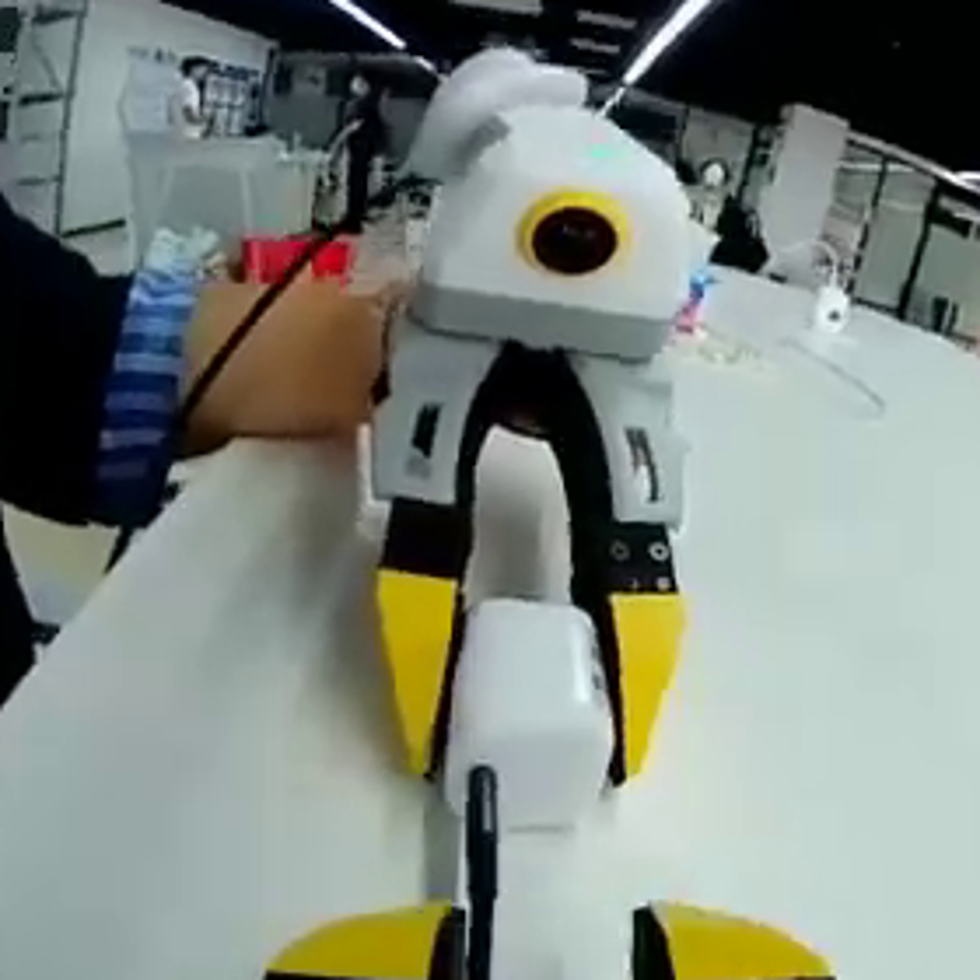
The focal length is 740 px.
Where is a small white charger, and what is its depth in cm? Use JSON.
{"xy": [533, 719], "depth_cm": 16.1}
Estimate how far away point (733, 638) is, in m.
0.27
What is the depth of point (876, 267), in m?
6.22
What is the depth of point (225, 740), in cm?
18.0
